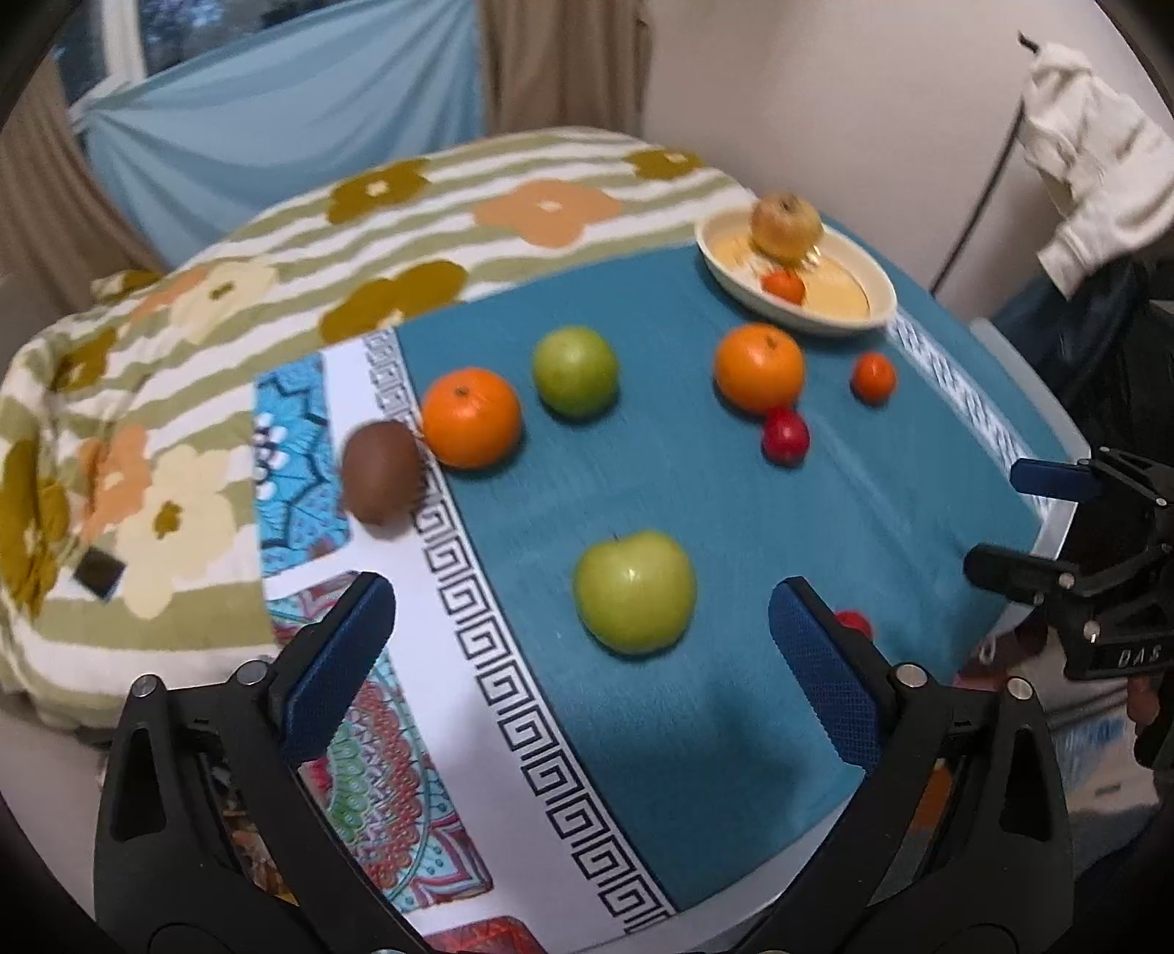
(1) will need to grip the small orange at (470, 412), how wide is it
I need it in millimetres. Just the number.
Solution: 55
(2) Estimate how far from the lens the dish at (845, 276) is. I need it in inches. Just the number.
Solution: 15.1
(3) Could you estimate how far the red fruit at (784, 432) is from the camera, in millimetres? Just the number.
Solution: 247
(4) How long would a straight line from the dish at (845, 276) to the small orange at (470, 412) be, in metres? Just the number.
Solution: 0.394
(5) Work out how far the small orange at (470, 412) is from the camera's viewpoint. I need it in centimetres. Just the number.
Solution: 23.1
